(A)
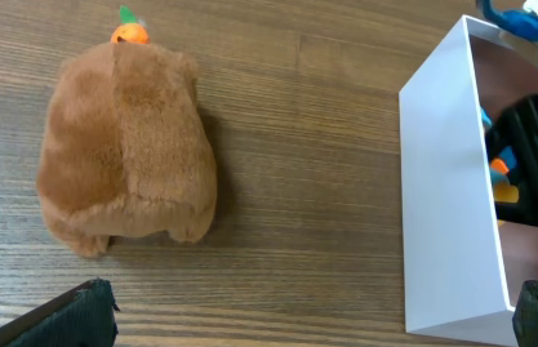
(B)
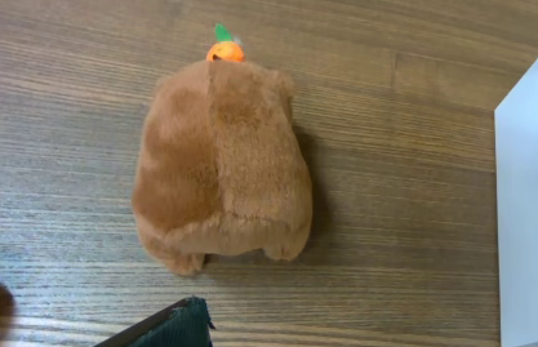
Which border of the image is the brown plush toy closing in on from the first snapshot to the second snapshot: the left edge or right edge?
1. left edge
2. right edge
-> 2
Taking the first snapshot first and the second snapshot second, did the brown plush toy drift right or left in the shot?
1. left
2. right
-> 2
